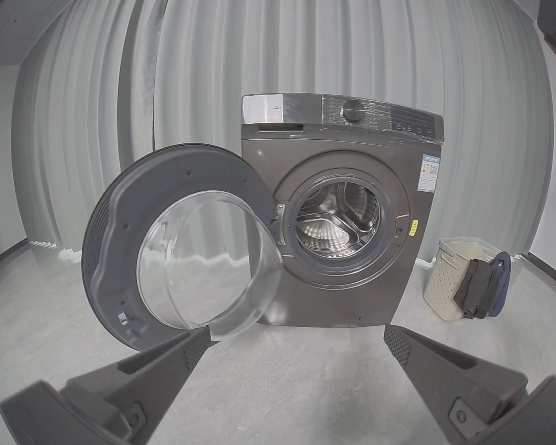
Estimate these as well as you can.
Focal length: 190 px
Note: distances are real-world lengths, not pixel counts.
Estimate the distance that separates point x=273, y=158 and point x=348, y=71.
31.6 in
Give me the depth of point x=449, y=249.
25.0 in
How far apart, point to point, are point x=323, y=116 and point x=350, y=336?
31.7 in
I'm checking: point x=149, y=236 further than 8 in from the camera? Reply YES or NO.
YES
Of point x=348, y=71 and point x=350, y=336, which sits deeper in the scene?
Point x=348, y=71
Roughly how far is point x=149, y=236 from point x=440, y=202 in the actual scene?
58.1 in
